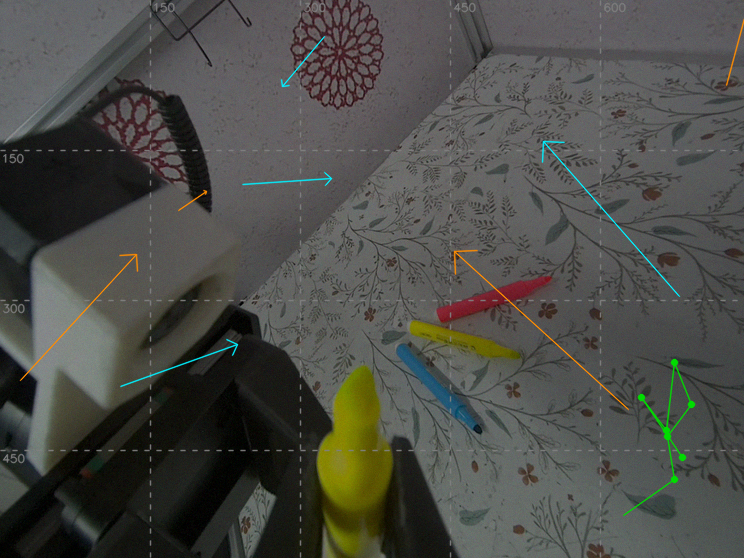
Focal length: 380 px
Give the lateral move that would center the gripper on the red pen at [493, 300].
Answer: 0.145 meters to the right
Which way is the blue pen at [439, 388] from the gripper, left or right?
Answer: Right
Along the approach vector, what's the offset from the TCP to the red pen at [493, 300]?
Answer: ~0.260 meters
